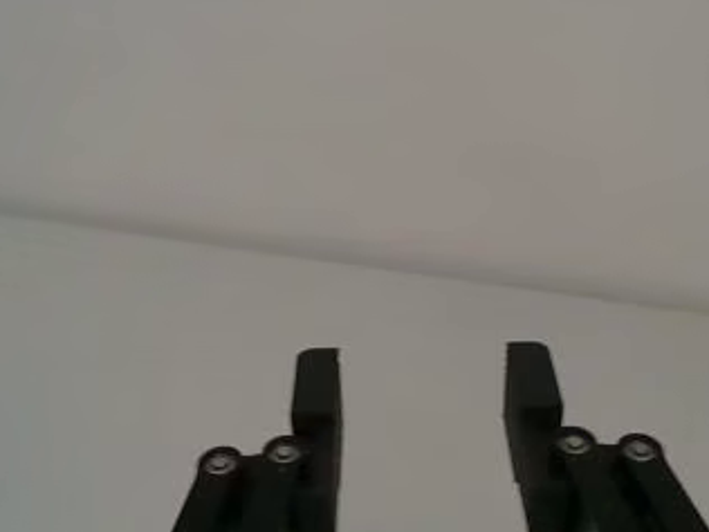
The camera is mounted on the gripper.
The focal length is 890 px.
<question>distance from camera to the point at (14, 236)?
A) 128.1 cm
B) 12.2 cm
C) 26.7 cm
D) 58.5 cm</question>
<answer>D)</answer>
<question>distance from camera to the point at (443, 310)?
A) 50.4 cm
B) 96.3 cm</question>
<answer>A)</answer>
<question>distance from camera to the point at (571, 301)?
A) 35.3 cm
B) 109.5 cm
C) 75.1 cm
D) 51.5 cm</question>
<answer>D)</answer>
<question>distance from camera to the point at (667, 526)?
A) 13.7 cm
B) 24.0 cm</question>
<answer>A)</answer>
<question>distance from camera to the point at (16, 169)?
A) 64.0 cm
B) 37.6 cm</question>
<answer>A)</answer>
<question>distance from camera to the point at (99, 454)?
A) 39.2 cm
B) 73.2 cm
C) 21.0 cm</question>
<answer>A)</answer>
